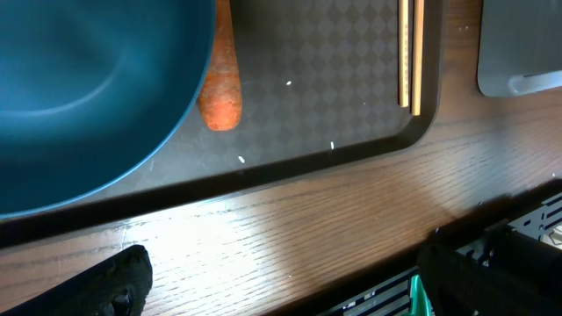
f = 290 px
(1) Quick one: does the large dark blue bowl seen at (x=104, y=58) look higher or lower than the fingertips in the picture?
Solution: higher
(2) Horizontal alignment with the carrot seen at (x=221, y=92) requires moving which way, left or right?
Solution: left
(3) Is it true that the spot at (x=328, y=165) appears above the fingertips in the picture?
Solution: yes
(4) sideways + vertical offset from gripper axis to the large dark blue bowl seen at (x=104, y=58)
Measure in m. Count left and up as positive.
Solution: [0.106, 0.052]
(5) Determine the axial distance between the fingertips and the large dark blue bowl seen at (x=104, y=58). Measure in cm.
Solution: 10.7
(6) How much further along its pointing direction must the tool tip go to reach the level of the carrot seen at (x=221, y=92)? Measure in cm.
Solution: 10.5
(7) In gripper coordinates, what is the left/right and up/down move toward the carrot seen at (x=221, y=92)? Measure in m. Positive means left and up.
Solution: [0.037, 0.032]
